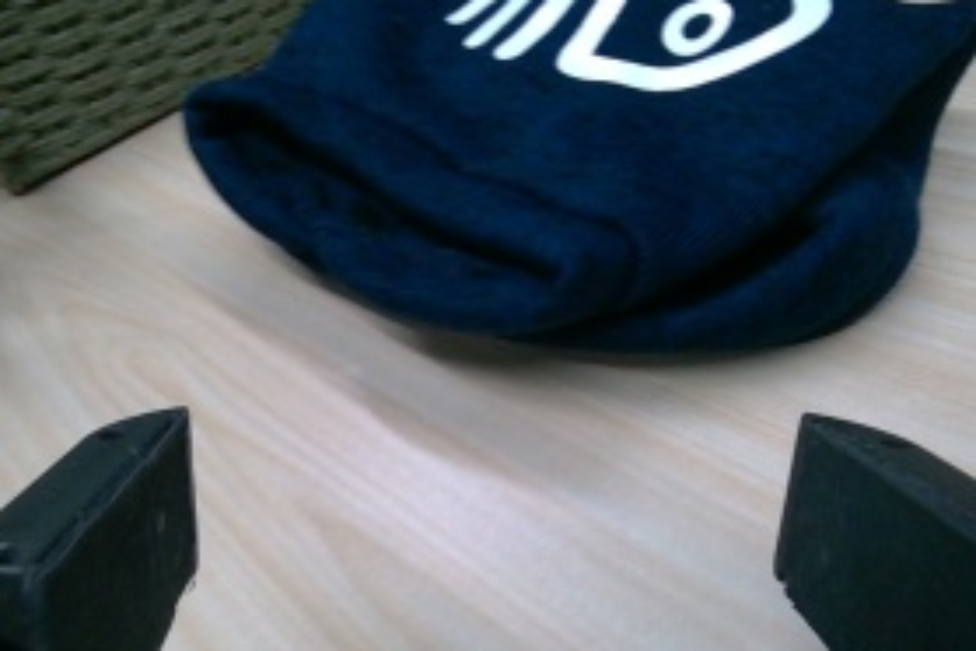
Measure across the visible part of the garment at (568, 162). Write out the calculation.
Actual size ≈ 21.2 cm
Edge pixels: (201, 162), (928, 162)
Size in the image = 928 − 201 = 727 px
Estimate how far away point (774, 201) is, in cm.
18.4
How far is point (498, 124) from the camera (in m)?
0.233
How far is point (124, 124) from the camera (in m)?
0.376
